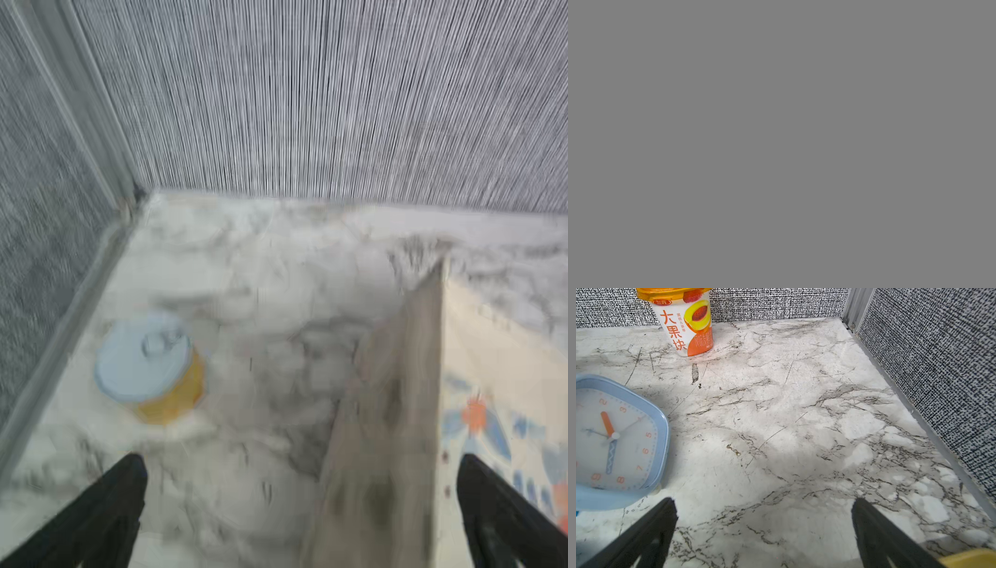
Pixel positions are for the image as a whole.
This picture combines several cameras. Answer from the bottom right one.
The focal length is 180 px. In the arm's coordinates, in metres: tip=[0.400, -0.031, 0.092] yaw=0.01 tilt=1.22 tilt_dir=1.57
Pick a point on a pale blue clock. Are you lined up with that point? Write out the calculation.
Pale blue clock: pixel (592, 440)
Where the gripper would land if lowered vertically: (765, 542)
Error right in the image ≈ -0.124 m
Error up in the image ≈ 0.043 m
Image right, in the arm's axes = (cos(yaw), sin(yaw)) = (cos(0.01), sin(0.01)) = (1.000, 0.010)
Image up, in the arm's axes = (-sin(yaw), cos(yaw)) = (-0.010, 1.000)
Move = error right · image right + error up · image up = -0.124 · (1.000, 0.010) + 0.043 · (-0.010, 1.000) = (-0.124, 0.042) m
Goal = tip + move = (0.400, -0.031) + (-0.124, 0.042) = (0.276, 0.011) m
Distance to move = √((-0.124)² + 0.042²) = 0.131 m
Lined up (within 0.02 m)? 0.131 ≥ 0.02, so no
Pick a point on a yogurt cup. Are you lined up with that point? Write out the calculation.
Yogurt cup: pixel (680, 305)
Where the gripper would land if lowered vertically: (765, 542)
Error right in the image ≈ -0.116 m
Error up in the image ≈ 0.227 m
Image right, in the arm's axes = (cos(yaw), sin(yaw)) = (cos(0.01), sin(0.01)) = (1.000, 0.010)
Image up, in the arm's axes = (-sin(yaw), cos(yaw)) = (-0.010, 1.000)
Move = error right · image right + error up · image up = -0.116 · (1.000, 0.010) + 0.227 · (-0.010, 1.000) = (-0.118, 0.226) m
Goal = tip + move = (0.400, -0.031) + (-0.118, 0.226) = (0.282, 0.195) m
Distance to move = √((-0.118)² + 0.226²) = 0.255 m
Lined up (within 0.02 m)? 0.255 ≥ 0.02, so no
